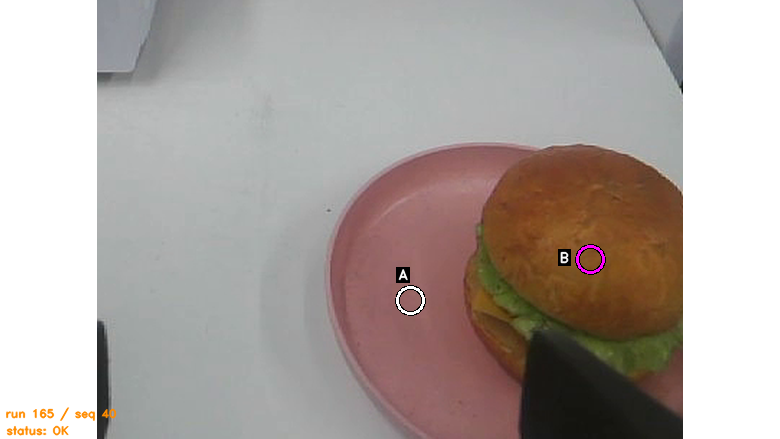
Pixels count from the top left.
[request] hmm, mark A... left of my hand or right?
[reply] right
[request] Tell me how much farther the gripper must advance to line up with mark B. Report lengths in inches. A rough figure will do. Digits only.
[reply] 7
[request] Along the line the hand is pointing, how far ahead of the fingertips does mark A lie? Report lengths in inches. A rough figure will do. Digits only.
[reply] 10
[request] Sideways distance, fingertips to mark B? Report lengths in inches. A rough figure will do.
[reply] right 5
